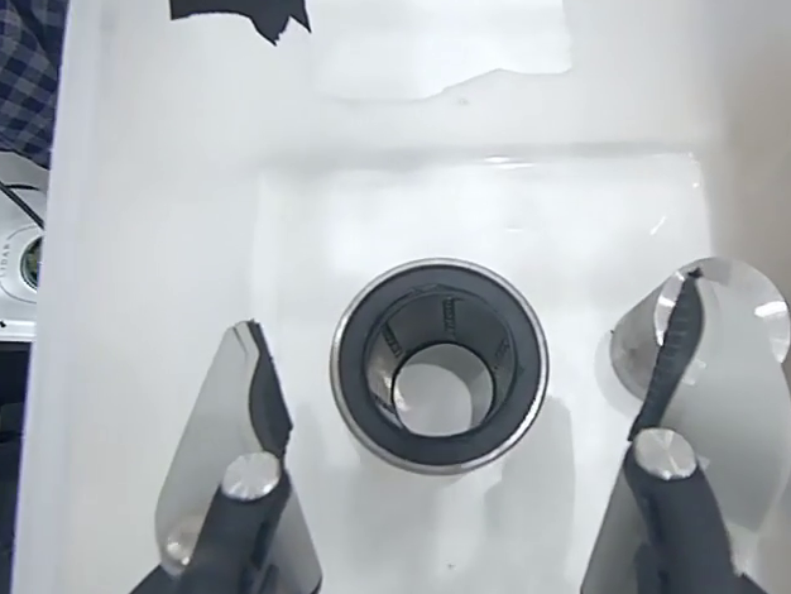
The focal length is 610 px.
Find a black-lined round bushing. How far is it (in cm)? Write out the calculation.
Pixel: (431, 302)
Edges: (331, 366), (546, 366)
Size in the image = 546 - 331 = 215 px
Actual size ≈ 5.0 cm
Depth = focal length · actual size / size in the image = 610 · 5.0 / 215 = 14.2 cm
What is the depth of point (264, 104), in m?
0.19
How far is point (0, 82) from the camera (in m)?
0.43
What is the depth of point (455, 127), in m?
0.21
